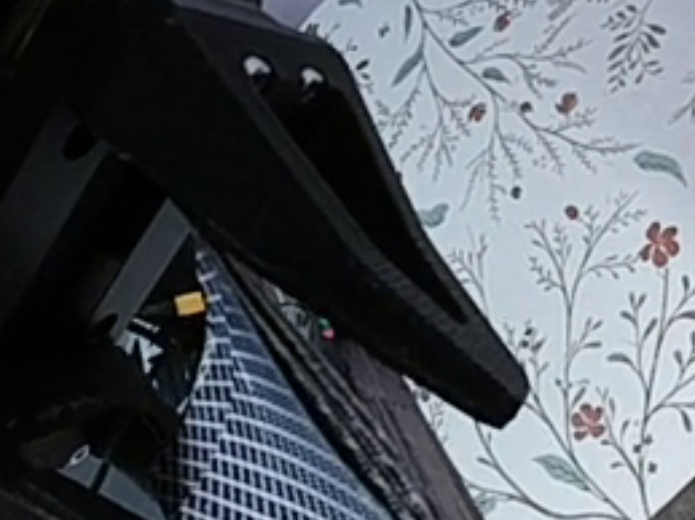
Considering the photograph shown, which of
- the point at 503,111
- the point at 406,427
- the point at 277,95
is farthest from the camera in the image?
the point at 503,111

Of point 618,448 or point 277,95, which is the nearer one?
point 277,95

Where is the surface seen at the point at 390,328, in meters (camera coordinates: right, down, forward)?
(0.006, 0.010, 0.128)

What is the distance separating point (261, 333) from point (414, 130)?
14.90 inches

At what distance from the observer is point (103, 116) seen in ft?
0.413

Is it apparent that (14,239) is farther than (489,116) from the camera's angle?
No

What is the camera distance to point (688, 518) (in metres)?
0.300

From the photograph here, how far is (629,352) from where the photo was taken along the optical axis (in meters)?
0.347

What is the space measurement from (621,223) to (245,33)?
10.64 inches

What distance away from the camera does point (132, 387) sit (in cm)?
18.9

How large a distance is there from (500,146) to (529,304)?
0.300 feet

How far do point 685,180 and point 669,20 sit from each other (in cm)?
8.8

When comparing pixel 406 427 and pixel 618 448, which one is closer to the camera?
pixel 406 427

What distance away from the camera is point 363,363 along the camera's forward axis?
127 mm

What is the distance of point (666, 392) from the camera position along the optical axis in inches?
12.86

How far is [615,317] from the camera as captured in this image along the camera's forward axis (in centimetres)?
35.7

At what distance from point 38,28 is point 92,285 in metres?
0.065

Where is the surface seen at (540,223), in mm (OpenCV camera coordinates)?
(87, -16, 405)

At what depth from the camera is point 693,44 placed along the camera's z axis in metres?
0.378

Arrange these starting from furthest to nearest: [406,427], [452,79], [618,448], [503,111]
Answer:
[452,79] > [503,111] > [618,448] > [406,427]

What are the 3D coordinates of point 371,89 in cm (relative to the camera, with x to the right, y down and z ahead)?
(1.4, -10.2, 54.2)

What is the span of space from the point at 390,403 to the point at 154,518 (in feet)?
0.223

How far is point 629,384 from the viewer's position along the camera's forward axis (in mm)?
341
